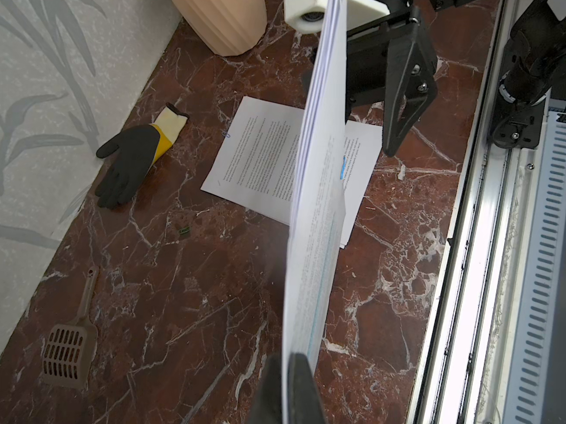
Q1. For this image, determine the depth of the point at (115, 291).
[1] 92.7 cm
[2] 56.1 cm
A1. [2] 56.1 cm

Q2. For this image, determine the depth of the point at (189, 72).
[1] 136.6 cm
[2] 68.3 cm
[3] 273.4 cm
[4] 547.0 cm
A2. [2] 68.3 cm

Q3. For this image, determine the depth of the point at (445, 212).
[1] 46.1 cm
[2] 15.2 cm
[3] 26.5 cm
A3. [1] 46.1 cm

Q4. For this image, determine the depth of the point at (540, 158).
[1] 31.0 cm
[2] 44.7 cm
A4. [2] 44.7 cm

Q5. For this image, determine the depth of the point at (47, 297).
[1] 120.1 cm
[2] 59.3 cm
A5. [2] 59.3 cm

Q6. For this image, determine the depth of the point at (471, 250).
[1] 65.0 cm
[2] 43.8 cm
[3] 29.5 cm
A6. [2] 43.8 cm

